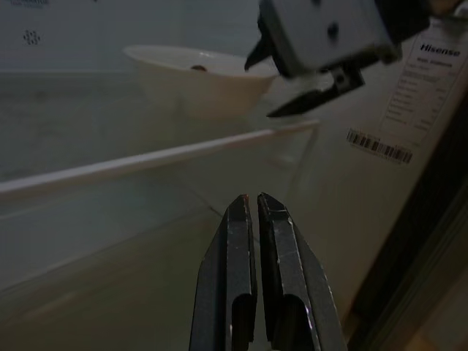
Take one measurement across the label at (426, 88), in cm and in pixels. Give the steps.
Actual size ~ 4.3 cm
Edges: (400, 77), (446, 97)
Size in the image = sqrt((446 - 400)**2 + (97 - 77)**2) = 50 px
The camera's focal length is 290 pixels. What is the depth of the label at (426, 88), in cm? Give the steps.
Distance = focal length * actual size / size in the image = 290 * 4.3 / 50 = 24.9 cm
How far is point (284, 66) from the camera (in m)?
0.155
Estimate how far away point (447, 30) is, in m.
0.240
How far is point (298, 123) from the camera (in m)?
0.312
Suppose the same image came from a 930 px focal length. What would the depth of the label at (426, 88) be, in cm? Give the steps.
Distance = focal length * actual size / size in the image = 930 * 4.3 / 50 = 80.0 cm
